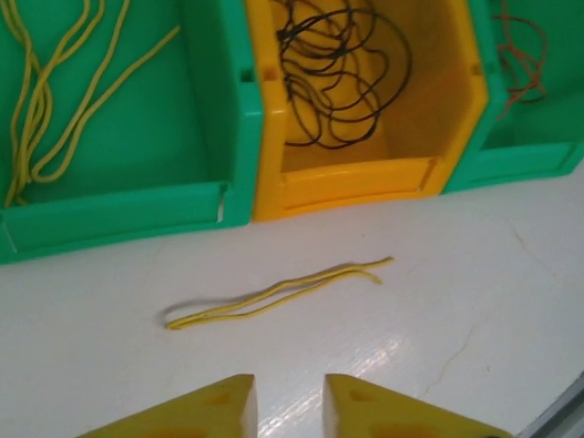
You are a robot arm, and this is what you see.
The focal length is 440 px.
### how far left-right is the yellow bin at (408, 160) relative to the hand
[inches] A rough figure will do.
Right: 3 in.

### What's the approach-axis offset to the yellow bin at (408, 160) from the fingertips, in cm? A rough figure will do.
17 cm.

